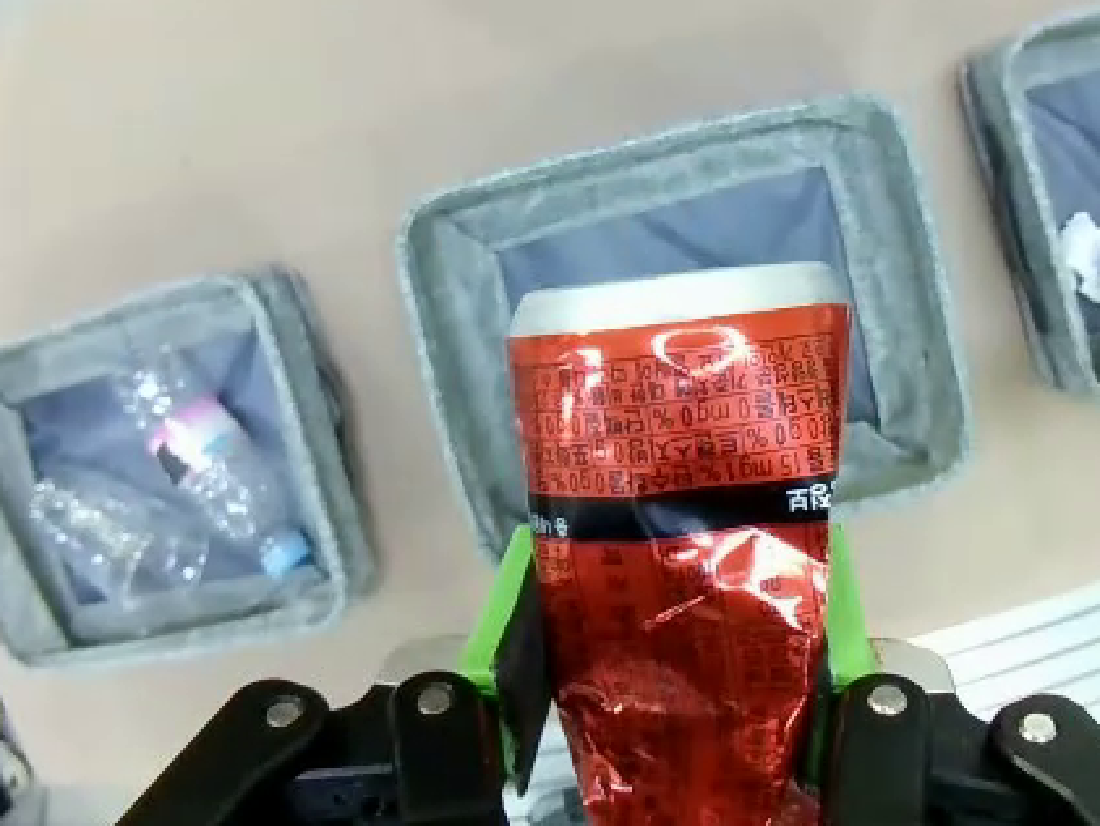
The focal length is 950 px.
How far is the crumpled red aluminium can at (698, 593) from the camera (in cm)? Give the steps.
True span ~ 3.9 cm
Opposite edges: (545, 610), (828, 580)
Span in the image = sqrt((828 - 545)**2 + (610 - 580)**2) = 285 px
Distance = focal length * true span / span in the image = 950 * 3.9 / 285 = 13.0 cm
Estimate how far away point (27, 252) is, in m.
0.598
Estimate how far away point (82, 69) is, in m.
0.586
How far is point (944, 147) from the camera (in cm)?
56.1
